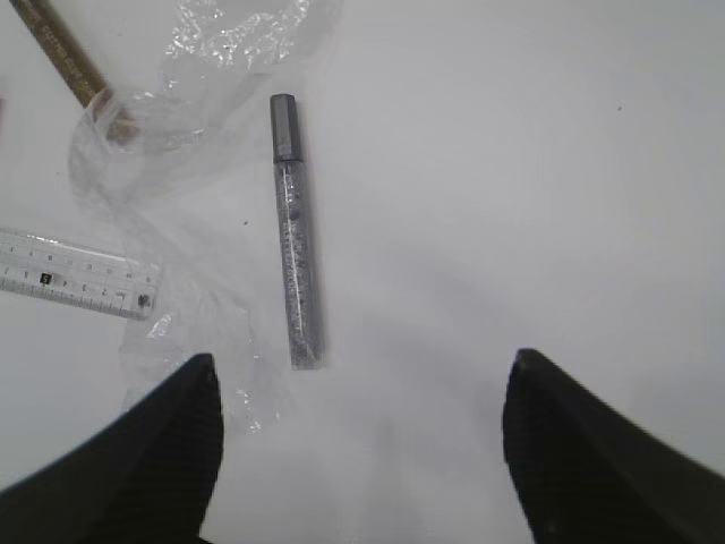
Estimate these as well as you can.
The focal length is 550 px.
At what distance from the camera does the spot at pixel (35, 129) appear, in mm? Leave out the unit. 290
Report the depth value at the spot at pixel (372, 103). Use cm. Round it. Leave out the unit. 27
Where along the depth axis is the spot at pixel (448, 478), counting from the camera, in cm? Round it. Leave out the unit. 25
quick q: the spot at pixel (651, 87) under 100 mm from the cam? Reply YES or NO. NO
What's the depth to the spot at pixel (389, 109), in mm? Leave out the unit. 266
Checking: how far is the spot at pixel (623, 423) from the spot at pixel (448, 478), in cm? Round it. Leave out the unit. 18
